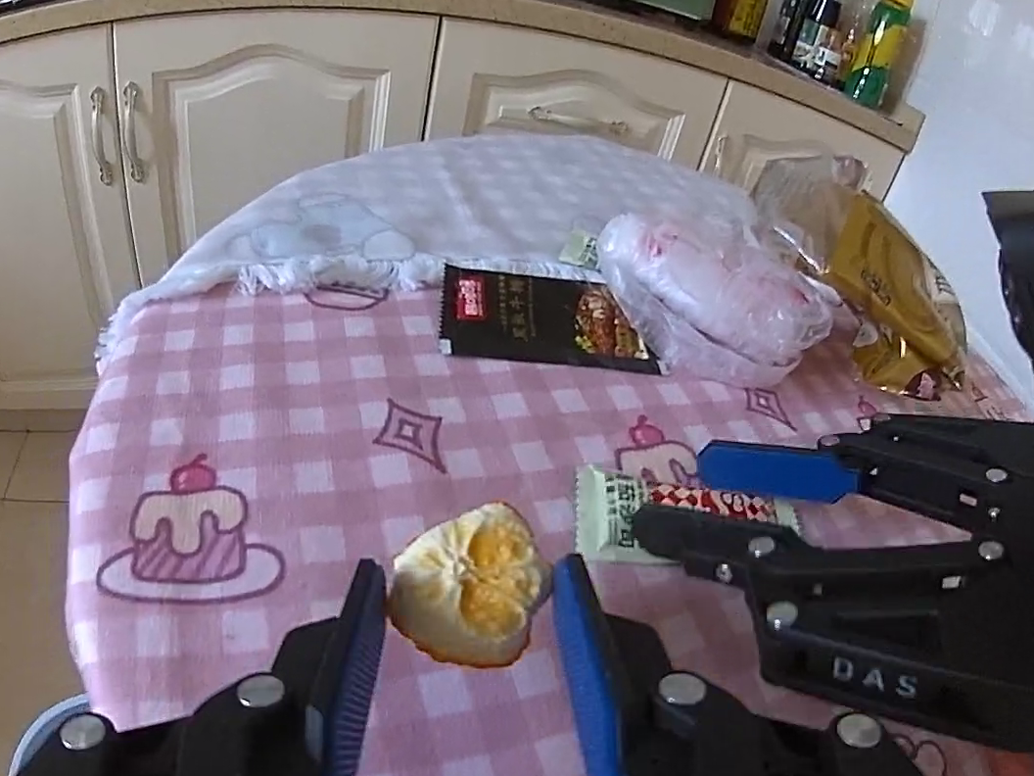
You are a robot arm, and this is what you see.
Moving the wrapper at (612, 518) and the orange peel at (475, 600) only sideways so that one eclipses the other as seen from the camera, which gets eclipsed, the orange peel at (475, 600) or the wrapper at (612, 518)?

The wrapper

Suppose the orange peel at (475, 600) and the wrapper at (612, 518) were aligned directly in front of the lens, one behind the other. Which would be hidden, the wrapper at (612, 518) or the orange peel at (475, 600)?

The wrapper

